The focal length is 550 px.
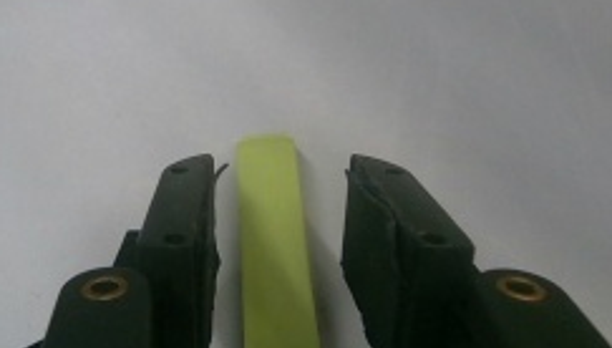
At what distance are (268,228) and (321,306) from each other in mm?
19

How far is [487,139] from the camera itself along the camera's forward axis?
135mm

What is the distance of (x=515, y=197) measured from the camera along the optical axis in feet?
0.416

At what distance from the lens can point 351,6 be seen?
157 millimetres

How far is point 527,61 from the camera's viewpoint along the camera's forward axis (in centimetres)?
14.7

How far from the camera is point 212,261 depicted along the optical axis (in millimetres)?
97

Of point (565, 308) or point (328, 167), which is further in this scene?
point (328, 167)

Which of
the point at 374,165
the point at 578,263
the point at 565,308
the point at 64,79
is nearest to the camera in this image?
the point at 565,308

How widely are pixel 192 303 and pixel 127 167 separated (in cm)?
6.3

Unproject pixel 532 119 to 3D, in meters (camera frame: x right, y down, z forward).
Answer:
(0.053, -0.013, 0.138)

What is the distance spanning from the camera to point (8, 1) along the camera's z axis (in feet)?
0.510

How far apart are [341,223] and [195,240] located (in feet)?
0.174

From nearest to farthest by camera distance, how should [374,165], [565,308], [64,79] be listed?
[565,308], [374,165], [64,79]

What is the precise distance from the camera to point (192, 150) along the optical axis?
13.0cm

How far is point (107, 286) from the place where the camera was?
0.068 metres

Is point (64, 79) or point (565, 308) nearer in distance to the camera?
point (565, 308)

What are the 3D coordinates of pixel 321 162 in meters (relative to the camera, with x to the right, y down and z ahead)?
(0.003, -0.003, 0.130)

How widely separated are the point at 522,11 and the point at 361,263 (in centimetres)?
10.0

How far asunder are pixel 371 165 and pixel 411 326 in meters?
0.031

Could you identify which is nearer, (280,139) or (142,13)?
(280,139)

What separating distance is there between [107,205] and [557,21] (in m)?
0.126

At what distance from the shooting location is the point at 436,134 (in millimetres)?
135

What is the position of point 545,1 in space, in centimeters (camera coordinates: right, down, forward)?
(6.4, -4.7, 15.9)
